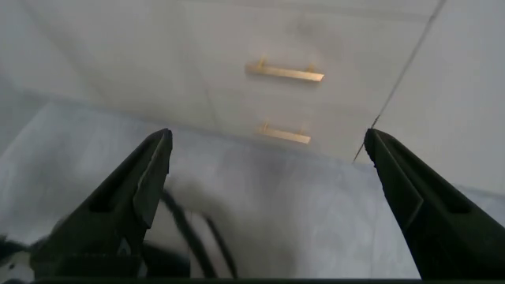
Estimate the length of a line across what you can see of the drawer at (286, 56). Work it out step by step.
Actual span ~ 40.7 cm
Endpoints: (194, 48), (401, 68)
Span in the image = sqrt((401 - 194)**2 + (68 - 48)**2) = 208 px
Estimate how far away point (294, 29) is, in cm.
44.7
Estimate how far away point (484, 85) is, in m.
0.440
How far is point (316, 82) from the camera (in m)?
0.543
